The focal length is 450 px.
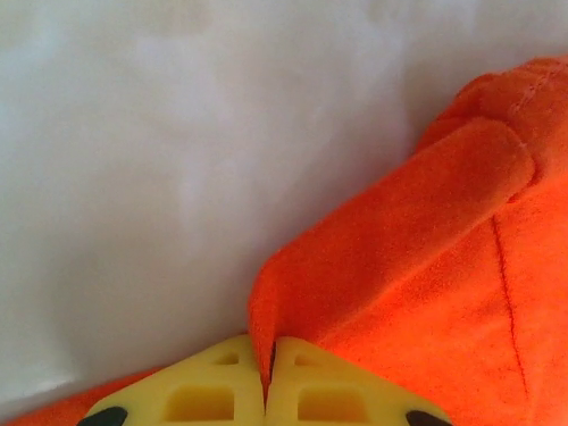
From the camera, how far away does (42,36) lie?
0.062m

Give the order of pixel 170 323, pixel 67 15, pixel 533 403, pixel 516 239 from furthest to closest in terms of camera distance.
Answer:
pixel 533 403, pixel 516 239, pixel 170 323, pixel 67 15

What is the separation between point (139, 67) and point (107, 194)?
22 millimetres

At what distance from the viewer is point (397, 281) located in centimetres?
8.9

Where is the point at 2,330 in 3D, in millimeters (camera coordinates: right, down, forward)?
(-47, 20, 73)

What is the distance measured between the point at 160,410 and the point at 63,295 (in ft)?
0.089

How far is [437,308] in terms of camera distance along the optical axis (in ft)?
0.338

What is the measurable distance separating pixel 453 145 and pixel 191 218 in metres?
0.052

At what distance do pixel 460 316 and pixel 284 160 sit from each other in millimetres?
59

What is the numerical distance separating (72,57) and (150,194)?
25mm

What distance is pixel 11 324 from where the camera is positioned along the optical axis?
74 mm

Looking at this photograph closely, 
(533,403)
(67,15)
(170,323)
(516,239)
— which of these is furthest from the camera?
(533,403)

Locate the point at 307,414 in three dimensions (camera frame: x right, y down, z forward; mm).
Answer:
(4, 32, 73)

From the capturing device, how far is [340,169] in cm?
9.1

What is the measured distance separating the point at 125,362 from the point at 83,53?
5.6cm

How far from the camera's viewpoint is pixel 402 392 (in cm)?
7.1

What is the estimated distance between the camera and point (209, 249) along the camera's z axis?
8.4 centimetres

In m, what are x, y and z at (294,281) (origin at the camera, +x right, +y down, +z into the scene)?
(0.002, 0.013, 0.085)

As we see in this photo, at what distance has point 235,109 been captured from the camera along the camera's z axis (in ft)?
0.256

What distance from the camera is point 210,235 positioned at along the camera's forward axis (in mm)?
84

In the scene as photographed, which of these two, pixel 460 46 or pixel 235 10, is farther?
pixel 460 46

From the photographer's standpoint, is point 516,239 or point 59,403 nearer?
point 59,403

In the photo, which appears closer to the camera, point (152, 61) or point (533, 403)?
point (152, 61)
